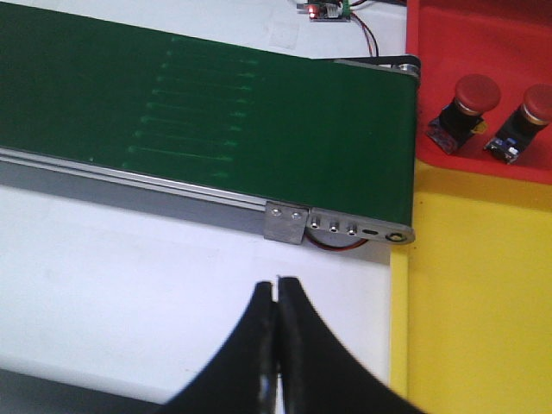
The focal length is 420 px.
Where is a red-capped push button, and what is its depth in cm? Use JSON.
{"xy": [478, 92], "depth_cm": 36.4}
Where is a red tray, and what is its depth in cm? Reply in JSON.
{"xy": [498, 39], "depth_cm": 50.2}
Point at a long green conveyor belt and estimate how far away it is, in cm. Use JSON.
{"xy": [230, 124], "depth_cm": 34.8}
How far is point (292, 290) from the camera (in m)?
0.105
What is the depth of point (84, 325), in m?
0.337
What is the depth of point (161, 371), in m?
0.324
